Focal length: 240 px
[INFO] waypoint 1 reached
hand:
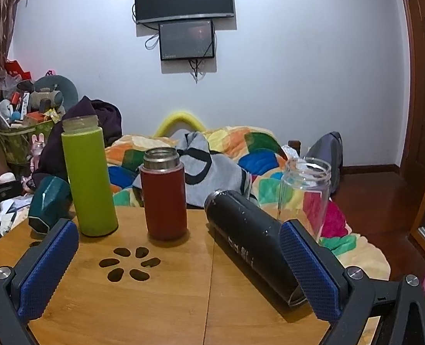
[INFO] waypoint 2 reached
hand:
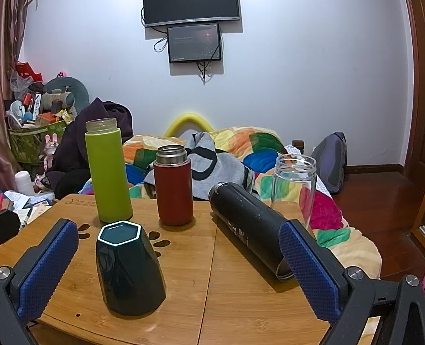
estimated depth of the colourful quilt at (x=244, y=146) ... 3 feet.
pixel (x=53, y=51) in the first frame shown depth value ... 5 feet.
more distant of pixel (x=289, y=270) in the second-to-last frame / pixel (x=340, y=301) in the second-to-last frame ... Pixel (x=289, y=270) in the second-to-last frame.
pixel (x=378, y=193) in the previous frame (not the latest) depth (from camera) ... 6 feet.
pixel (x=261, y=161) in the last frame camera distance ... 3 feet.
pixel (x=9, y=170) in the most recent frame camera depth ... 5 feet.
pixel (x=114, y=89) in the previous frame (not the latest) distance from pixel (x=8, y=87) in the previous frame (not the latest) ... 4 feet.
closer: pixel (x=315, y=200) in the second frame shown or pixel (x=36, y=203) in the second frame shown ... Pixel (x=315, y=200) in the second frame shown.
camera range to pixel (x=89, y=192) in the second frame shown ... 2 feet.
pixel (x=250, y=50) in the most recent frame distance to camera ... 6 feet.
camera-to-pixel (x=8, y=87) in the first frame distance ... 5 feet.
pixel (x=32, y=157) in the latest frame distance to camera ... 5 feet.
